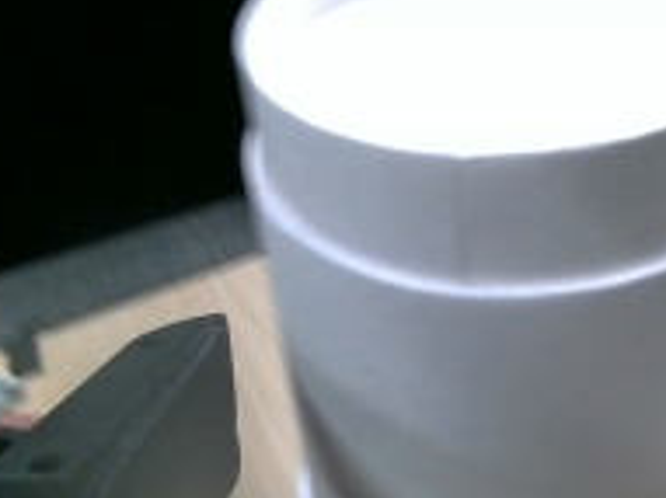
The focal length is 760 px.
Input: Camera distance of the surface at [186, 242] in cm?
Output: 146.8
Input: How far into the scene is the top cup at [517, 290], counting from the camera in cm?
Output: 8.1
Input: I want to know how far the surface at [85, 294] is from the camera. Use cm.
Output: 155.7
